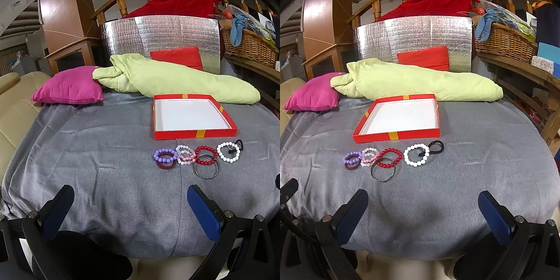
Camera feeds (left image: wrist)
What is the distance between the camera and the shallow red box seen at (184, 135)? 35.8 centimetres
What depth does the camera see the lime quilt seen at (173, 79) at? 52.7 centimetres
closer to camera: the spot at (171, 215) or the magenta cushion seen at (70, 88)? the spot at (171, 215)
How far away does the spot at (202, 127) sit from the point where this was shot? 38.2 centimetres
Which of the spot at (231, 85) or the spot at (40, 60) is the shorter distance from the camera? the spot at (231, 85)
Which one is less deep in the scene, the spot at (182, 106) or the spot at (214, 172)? the spot at (214, 172)
